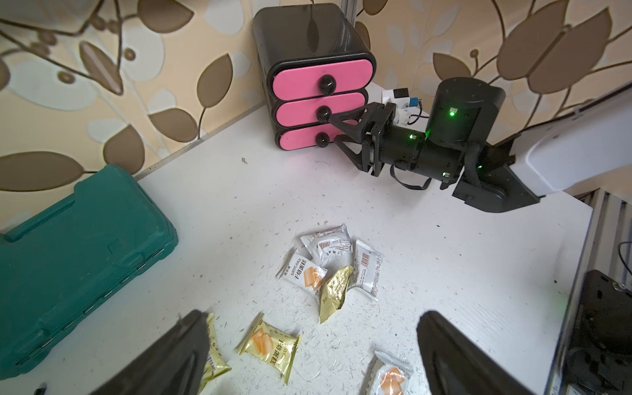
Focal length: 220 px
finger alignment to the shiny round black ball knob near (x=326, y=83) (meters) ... 0.02 to the right, 0.08 up
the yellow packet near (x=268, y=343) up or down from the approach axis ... down
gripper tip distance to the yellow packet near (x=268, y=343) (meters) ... 0.25
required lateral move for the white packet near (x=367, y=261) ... right
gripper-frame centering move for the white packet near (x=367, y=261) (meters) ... 0.09 to the right, 0.16 down
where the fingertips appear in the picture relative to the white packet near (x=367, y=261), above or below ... below
